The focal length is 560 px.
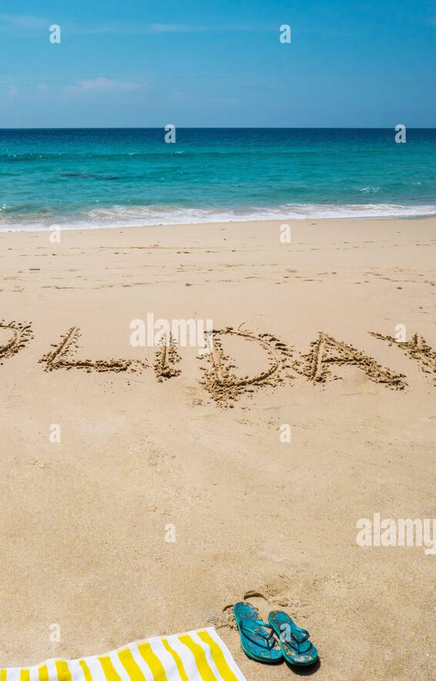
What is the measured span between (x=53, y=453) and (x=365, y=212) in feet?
60.4

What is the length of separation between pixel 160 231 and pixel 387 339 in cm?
966

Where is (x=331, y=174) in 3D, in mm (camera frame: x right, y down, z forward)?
(6643, -9809, 34514)

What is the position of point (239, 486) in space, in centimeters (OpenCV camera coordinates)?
(21, 142, 541)

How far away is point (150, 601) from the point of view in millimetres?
4106

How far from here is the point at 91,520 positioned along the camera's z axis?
4.86m

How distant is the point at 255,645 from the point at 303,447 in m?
2.60

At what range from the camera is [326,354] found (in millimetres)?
7831

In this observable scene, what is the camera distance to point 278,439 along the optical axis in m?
6.19

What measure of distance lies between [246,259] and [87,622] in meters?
9.44

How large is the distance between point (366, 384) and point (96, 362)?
3.52 meters

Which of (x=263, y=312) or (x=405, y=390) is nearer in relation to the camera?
(x=405, y=390)

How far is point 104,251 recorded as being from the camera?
13112 millimetres

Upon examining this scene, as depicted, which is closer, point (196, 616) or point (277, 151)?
point (196, 616)

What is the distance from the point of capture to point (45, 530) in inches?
186

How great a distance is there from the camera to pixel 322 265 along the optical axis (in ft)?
38.9

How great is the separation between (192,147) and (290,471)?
235ft

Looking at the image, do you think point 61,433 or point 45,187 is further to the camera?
point 45,187

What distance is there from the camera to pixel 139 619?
12.9ft

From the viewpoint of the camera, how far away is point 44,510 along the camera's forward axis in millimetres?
4950

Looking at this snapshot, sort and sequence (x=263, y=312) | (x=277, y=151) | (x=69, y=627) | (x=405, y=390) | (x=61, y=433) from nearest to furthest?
(x=69, y=627), (x=61, y=433), (x=405, y=390), (x=263, y=312), (x=277, y=151)

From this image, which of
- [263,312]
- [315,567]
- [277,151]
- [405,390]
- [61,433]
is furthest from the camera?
[277,151]

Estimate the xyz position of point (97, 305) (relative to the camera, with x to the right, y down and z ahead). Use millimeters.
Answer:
(-1960, -572, 9003)
